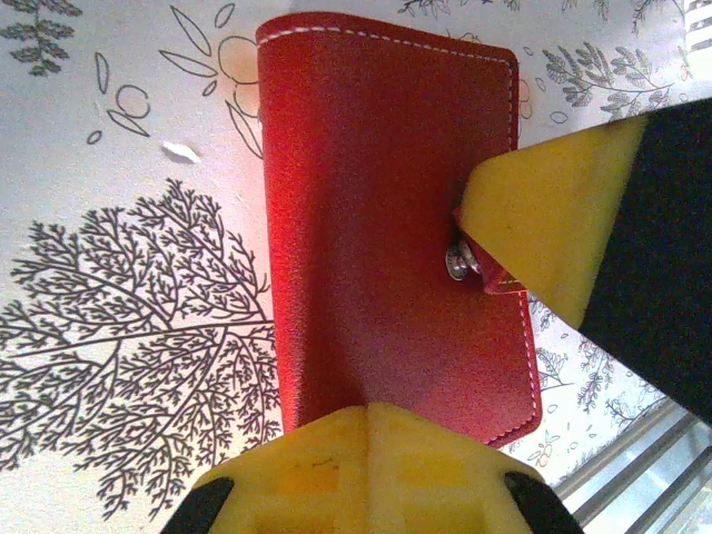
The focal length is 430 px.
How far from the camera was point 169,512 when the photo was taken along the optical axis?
8.6 cm

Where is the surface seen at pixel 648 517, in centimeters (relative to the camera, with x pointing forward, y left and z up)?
(20.9, -14.0, -12.2)

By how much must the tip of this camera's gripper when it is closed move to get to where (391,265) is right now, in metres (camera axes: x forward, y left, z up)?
(0.000, -0.005, 0.035)

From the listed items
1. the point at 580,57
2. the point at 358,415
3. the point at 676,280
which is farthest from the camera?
the point at 580,57

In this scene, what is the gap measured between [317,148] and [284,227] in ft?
0.05

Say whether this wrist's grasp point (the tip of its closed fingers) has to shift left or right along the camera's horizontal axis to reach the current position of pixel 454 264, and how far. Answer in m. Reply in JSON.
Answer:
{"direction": "right", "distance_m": 0.021}

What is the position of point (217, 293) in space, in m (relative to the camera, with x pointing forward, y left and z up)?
(0.090, 0.030, -0.005)

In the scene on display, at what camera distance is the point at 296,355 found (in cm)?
8.7

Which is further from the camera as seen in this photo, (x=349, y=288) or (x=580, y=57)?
(x=580, y=57)

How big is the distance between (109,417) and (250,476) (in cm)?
3.4

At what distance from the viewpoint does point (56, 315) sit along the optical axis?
0.245ft

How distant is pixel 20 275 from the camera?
0.07 m

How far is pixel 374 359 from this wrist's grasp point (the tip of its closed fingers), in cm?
1.5

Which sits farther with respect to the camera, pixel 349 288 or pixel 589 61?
pixel 589 61

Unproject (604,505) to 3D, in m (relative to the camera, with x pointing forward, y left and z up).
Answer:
(0.184, -0.105, -0.102)

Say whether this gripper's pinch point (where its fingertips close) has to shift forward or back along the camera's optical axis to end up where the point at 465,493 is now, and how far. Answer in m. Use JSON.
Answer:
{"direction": "back", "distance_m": 0.035}

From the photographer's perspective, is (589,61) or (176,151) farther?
(589,61)

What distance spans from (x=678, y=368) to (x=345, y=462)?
0.169 feet

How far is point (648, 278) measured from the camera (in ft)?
0.21

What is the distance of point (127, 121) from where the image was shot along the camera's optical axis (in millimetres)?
80

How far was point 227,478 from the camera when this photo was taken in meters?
0.06

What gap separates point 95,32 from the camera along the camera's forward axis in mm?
77

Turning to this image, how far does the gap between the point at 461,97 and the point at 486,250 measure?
0.118 feet

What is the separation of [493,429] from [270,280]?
2.83 inches

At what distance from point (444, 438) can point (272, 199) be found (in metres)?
0.06

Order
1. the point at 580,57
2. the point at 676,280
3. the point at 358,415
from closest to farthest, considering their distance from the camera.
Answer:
1. the point at 676,280
2. the point at 358,415
3. the point at 580,57

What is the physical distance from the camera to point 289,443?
0.07 m
